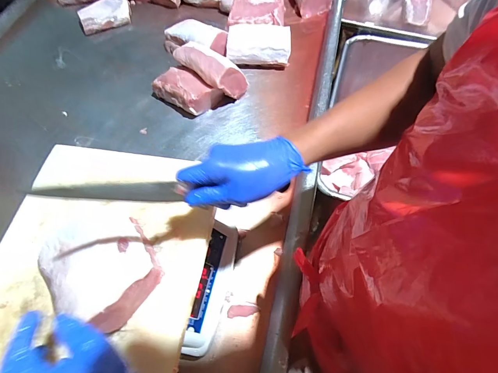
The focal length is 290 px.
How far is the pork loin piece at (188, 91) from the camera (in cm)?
76.4
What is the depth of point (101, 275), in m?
0.344
